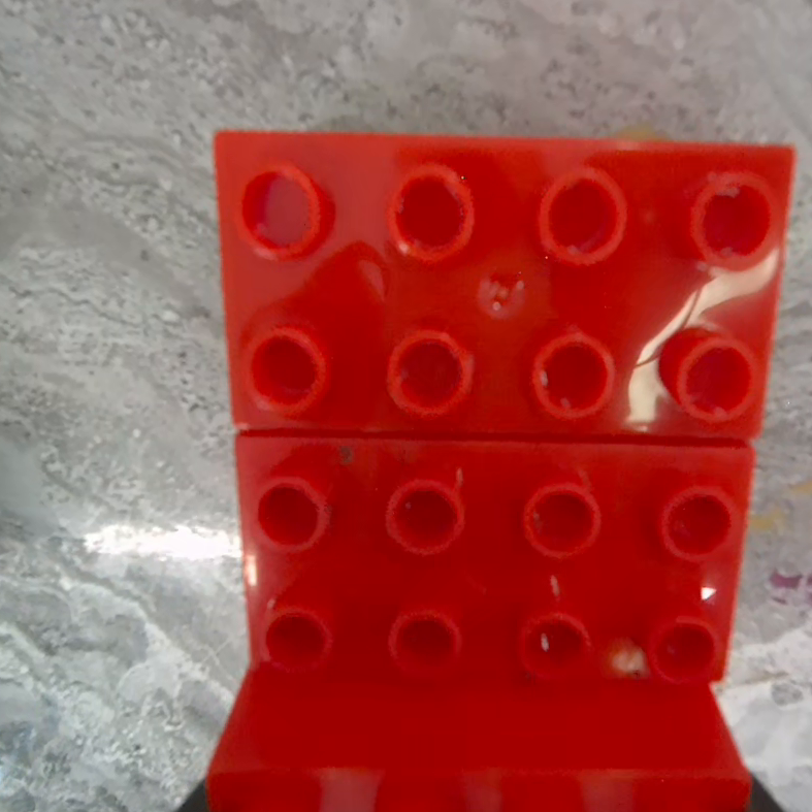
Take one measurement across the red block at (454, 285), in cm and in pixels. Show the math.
Physical size ≈ 6.1 cm
Opposite edges: (224, 280), (776, 294)
Size in pixels = √((776 − 224)² + (294 − 280)²) = 552 px
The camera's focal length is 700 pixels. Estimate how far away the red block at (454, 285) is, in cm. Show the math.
Distance from the camera = focal length × physical size / size in pixels = 700 × 6.1 / 552 = 7.7 cm
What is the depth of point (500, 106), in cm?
11.0
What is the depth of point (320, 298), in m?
0.077
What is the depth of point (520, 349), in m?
0.078
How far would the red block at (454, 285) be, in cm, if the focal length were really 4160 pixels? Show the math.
Distance from the camera = focal length × physical size / size in pixels = 4160 × 6.1 / 552 = 46.0 cm
